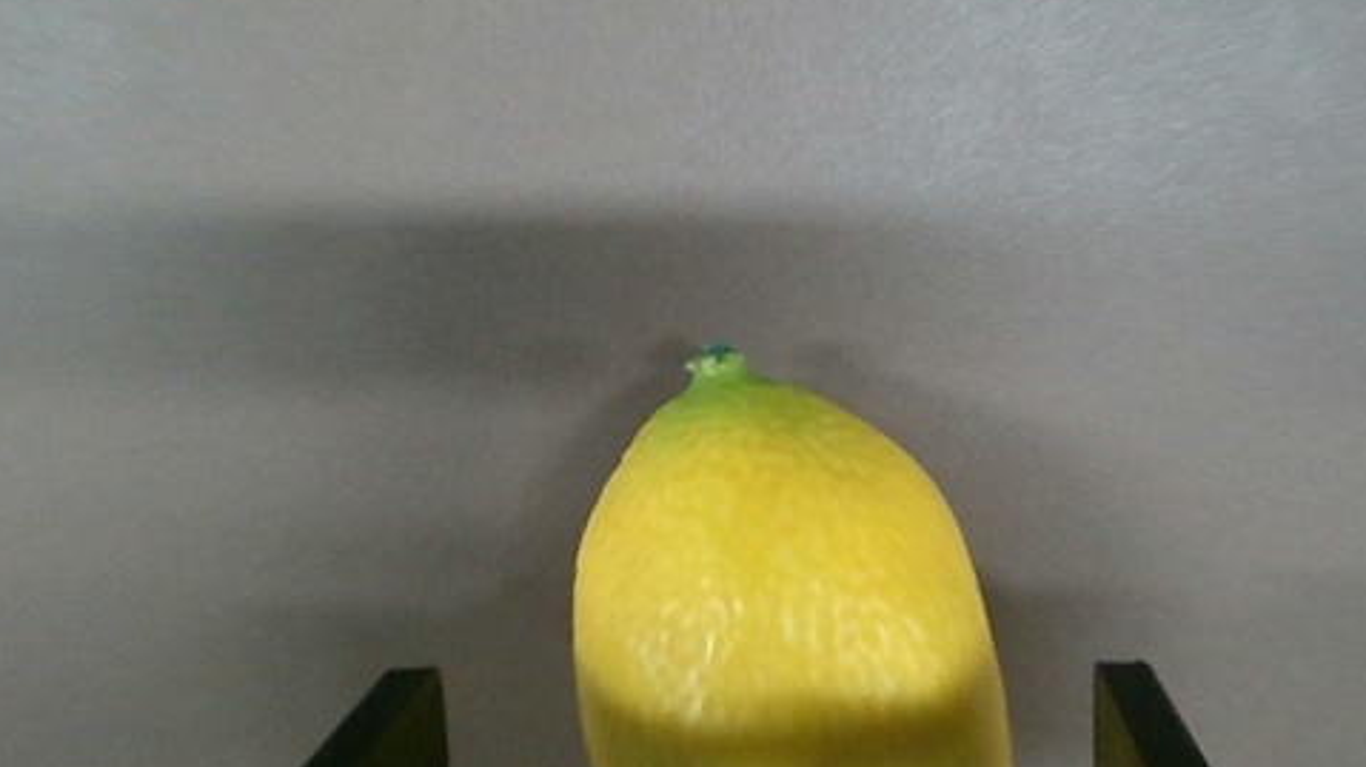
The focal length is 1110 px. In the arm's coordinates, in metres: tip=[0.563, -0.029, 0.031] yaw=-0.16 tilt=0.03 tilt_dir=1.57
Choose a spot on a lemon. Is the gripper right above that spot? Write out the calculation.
Lemon: pixel (797, 677)
Where the gripper would land: (773, 682)
Offset right in the image ≈ 0.005 m
Offset up in the image ≈ 0.014 m
Image right, in the arm's axes = (cos(yaw), sin(yaw)) = (cos(-0.16), sin(-0.16)) = (0.987, -0.159)
Image up, in the arm's axes = (-sin(yaw), cos(yaw)) = (0.159, 0.987)
Move = offset right * image right + offset up * image up = 0.005 * (0.987, -0.159) + 0.014 * (0.159, 0.987) = (0.007, 0.013) m
Target = tip + move = (0.563, -0.029) + (0.007, 0.013) = (0.570, -0.016) m
Distance to move = sqrt(0.007^2 + 0.013^2) = 0.015 m
Lined up (within 0.02 m)? 0.015 < 0.02, so yes
